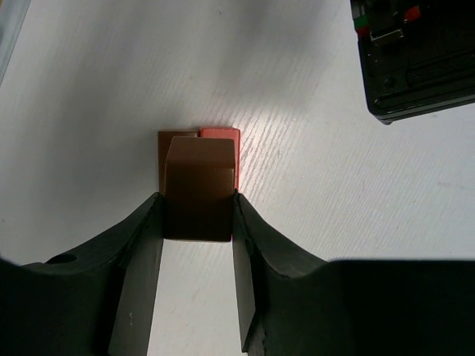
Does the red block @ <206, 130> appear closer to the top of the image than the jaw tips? Yes.
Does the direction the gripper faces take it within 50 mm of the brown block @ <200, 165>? Yes.
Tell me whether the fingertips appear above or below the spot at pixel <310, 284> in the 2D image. Above.
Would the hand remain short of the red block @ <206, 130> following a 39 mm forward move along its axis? Yes.
